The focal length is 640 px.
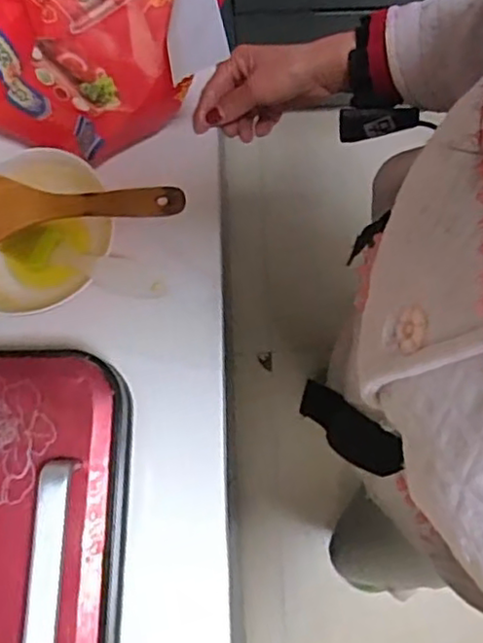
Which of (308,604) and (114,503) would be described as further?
(308,604)

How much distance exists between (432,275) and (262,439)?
1.157 meters

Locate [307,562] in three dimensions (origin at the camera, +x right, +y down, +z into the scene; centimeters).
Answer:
(13.4, 46.1, 134.4)

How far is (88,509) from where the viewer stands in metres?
0.450

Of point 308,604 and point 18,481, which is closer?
point 18,481

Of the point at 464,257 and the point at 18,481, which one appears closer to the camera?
the point at 464,257

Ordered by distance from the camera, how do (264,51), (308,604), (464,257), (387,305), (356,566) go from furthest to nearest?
(308,604) > (356,566) > (264,51) > (387,305) > (464,257)

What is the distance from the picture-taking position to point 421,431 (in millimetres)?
273

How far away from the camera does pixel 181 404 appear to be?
56.4cm

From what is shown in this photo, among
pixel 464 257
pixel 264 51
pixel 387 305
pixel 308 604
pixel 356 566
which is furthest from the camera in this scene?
pixel 308 604

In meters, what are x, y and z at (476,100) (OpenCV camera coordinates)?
(0.109, -0.102, 0.278)

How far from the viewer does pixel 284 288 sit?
56.00 inches

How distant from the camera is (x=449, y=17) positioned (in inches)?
18.17

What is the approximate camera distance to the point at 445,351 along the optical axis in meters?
0.251

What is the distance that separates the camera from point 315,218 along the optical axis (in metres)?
1.405

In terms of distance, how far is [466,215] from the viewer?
0.256 m

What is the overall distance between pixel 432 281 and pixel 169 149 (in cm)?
37.3

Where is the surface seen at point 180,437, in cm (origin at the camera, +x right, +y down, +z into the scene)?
(-5.0, 9.4, 57.3)

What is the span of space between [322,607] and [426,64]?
1129 mm

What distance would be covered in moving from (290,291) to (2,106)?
951 mm

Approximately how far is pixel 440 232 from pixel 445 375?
0.061m

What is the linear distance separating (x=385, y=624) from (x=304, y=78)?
113.3cm

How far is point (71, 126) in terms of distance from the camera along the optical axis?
52.4 cm
